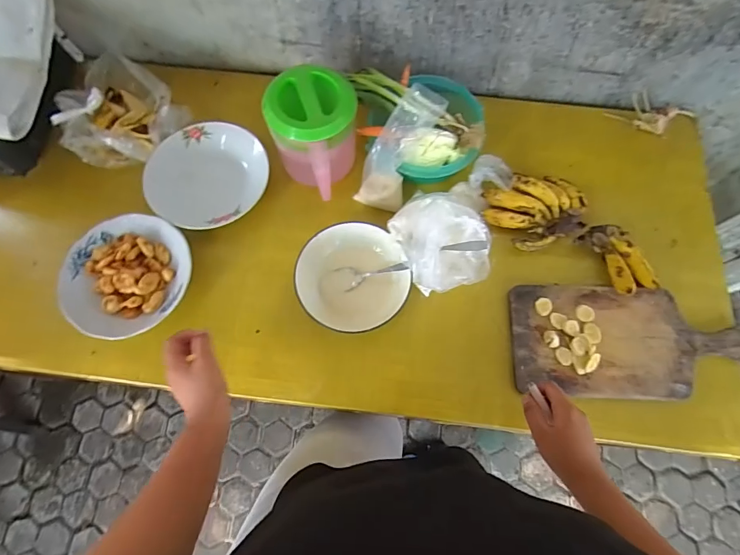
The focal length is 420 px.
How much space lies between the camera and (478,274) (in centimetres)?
61.8

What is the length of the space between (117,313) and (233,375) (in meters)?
0.20

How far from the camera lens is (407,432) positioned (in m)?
1.36

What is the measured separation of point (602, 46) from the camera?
2.346ft

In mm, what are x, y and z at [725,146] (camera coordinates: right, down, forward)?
(789, -291, 933)

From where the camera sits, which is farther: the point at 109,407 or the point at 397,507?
the point at 109,407

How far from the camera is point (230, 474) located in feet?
4.29

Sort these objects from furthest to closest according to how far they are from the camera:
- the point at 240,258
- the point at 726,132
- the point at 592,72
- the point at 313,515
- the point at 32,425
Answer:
1. the point at 32,425
2. the point at 726,132
3. the point at 592,72
4. the point at 240,258
5. the point at 313,515

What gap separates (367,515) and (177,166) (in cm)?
58.6

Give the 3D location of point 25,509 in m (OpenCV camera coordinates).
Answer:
(-1.055, 0.711, 1.286)

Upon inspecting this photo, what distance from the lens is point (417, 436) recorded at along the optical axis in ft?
4.44

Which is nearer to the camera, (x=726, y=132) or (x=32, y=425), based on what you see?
(x=726, y=132)

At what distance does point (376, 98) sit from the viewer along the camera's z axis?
28.25 inches

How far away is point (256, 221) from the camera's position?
0.70 m

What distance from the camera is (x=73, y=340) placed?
66.2cm

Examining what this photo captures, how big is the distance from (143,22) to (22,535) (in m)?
1.49

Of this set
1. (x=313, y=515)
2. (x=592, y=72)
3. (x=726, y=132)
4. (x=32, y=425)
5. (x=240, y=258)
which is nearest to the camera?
(x=313, y=515)

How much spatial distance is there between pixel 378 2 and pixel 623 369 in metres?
0.69

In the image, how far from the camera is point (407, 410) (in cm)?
61.7

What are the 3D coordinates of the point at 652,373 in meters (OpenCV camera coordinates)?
(0.426, 0.145, 0.635)

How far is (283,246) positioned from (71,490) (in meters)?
1.22

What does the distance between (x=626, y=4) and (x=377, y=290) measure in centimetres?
57.9
